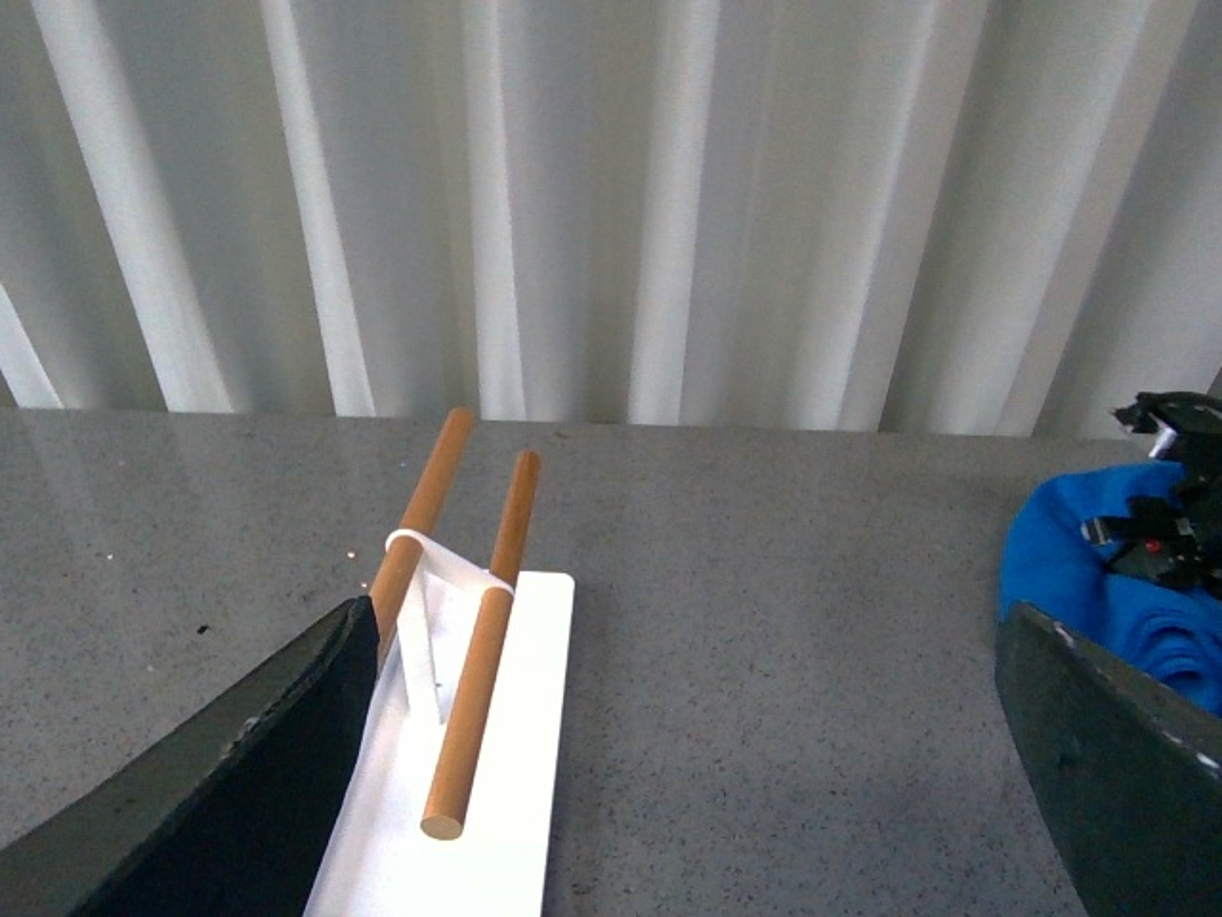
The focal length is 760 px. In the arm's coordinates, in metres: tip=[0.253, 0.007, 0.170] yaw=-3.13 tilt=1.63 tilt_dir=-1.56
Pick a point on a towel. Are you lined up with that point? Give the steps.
Towel: pixel (1165, 631)
Where the gripper would land, going straight down: below the image
Gap right in the image ≈ 0.311 m
Gap up in the image ≈ 0.257 m
Image right, in the arm's axes = (cos(yaw), sin(yaw)) = (cos(-3.13), sin(-3.13)) = (-1.000, -0.012)
Image up, in the arm's axes = (-sin(yaw), cos(yaw)) = (0.012, -1.000)
Move = gap right × image right + gap up × image up = 0.311 × (-1.000, -0.012) + 0.257 × (0.012, -1.000) = (-0.308, -0.261) m
New position = tip + move = (0.253, 0.007) + (-0.308, -0.261) = (-0.055, -0.254) m
Distance to move = √((-0.308)² + (-0.261)²) = 0.404 m
Lined up (within 0.02 m)? 0.404 ≥ 0.02, so no
